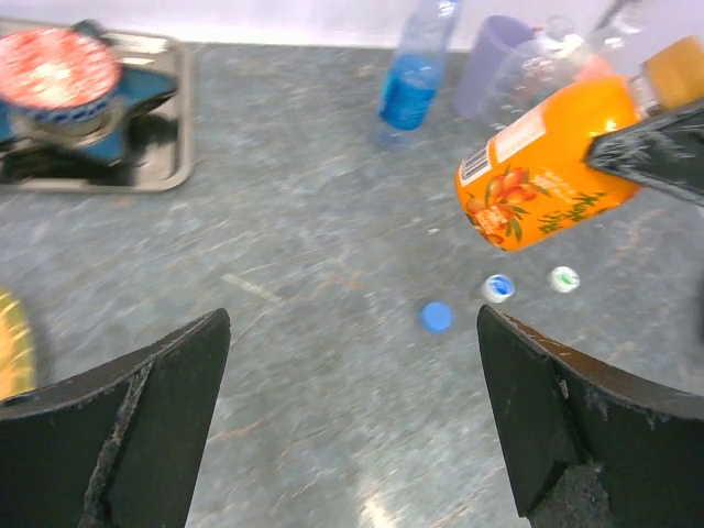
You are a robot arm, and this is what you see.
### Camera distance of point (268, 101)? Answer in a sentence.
The distance between the lens and point (268, 101) is 57.2cm.

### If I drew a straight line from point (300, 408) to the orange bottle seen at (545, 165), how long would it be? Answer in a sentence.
The orange bottle seen at (545, 165) lies at a distance from point (300, 408) of about 29.3cm.

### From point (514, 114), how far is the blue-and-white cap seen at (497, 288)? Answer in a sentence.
The distance of point (514, 114) from the blue-and-white cap seen at (497, 288) is about 21.1cm.

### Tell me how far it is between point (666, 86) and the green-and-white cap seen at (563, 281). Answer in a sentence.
The distance from point (666, 86) to the green-and-white cap seen at (563, 281) is 38.8cm.

